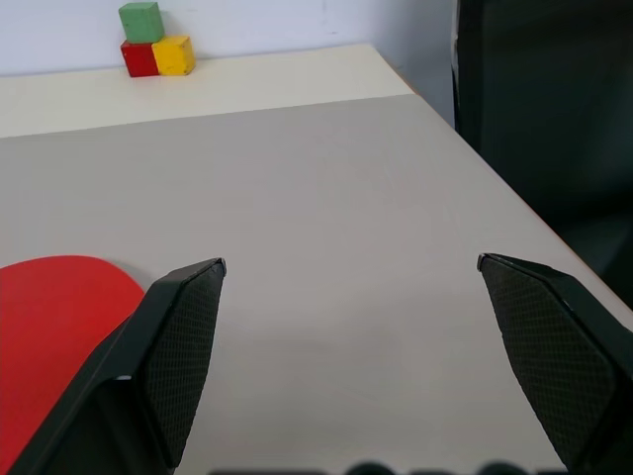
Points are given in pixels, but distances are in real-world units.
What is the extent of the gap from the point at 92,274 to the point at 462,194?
252 millimetres

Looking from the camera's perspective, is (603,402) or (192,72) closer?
(603,402)

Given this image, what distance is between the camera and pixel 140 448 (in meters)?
0.064

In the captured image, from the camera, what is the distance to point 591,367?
0.204ft

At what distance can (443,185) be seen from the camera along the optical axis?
296mm

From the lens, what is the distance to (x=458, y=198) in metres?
0.282

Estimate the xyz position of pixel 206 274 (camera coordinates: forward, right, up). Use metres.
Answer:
(0.089, -0.024, -0.008)

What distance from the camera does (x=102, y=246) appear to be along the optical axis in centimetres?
25.6

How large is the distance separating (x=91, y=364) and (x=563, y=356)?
0.081m

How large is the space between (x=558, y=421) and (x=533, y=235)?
0.206 meters

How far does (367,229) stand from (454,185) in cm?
8.8

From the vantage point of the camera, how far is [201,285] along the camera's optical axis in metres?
0.085

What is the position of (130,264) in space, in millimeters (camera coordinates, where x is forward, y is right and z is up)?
(242, -113, -17)

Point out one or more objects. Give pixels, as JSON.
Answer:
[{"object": "paddle", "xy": [48, 327]}]

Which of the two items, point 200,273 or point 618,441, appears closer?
point 618,441

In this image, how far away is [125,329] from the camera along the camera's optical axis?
67 mm

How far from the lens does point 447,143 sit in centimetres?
35.2

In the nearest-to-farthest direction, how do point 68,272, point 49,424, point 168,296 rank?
point 49,424, point 168,296, point 68,272
